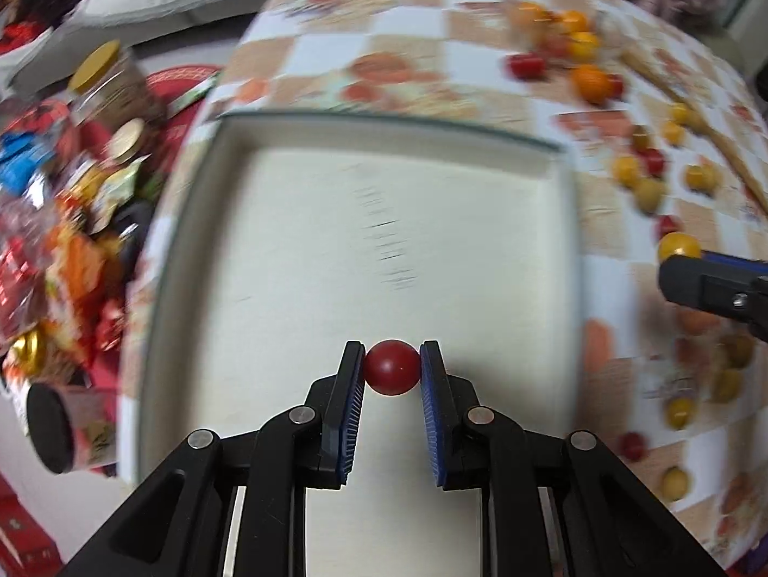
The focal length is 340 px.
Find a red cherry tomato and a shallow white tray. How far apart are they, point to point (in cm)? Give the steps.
Red cherry tomato: pixel (390, 365), depth: about 11.0 cm
Shallow white tray: pixel (324, 230), depth: about 18.4 cm
Offset across the image: about 6.5 cm
Depth offset = 18.4 - 11.0 = 7.4 cm
Straight-line distance = sqrt(offset across the image^2 + depth offset^2) = sqrt(6.5^2 + 7.4^2) = 9.8 cm
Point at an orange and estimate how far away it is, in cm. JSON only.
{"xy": [593, 83], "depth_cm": 20.4}
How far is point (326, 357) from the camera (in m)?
0.163
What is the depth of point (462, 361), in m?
0.164
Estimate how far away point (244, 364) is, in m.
0.161
